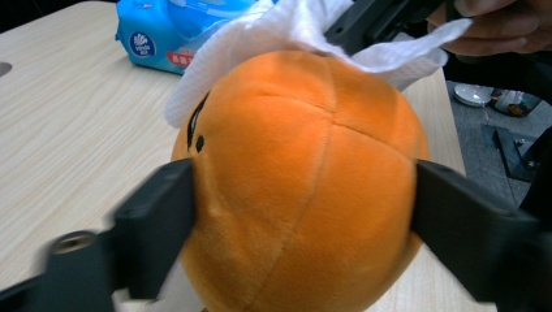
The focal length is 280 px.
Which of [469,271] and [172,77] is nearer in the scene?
[469,271]

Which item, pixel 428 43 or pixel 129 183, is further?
pixel 129 183

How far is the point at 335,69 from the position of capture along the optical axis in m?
0.095

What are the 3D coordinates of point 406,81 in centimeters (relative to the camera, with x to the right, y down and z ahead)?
(5.3, -3.1, 11.4)

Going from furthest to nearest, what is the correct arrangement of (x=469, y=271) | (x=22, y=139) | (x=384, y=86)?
1. (x=22, y=139)
2. (x=384, y=86)
3. (x=469, y=271)

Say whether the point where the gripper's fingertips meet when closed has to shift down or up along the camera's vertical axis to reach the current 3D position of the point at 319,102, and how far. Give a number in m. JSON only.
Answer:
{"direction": "up", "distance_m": 0.024}

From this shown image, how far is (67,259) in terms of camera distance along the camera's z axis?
0.161 feet

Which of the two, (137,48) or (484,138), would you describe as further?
(484,138)

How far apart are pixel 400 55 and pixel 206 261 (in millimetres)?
94

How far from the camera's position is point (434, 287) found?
16.7 centimetres

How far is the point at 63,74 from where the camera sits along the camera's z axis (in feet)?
1.067

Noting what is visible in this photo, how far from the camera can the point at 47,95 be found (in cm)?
29.5

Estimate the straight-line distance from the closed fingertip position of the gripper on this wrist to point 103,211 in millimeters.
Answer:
161

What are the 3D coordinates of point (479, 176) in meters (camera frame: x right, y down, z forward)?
(0.790, 0.077, 1.087)

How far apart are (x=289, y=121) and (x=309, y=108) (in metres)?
0.010

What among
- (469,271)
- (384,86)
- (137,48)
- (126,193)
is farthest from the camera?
(137,48)

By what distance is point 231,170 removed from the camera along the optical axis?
7.7 centimetres

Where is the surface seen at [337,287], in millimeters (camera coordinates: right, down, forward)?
(17, 35, 76)

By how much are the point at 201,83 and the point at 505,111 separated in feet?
5.528

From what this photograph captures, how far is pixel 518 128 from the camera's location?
4.235 ft

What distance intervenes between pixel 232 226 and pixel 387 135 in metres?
0.054

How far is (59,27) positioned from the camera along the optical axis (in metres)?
0.415

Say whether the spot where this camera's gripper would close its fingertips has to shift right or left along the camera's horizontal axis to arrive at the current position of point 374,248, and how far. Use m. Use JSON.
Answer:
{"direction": "right", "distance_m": 0.019}

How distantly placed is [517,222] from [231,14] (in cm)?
29.1

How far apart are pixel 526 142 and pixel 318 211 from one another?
1547 millimetres

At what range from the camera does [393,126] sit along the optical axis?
0.296 feet

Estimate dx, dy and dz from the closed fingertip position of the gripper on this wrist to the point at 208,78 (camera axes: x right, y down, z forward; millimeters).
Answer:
(-38, -41, 7)
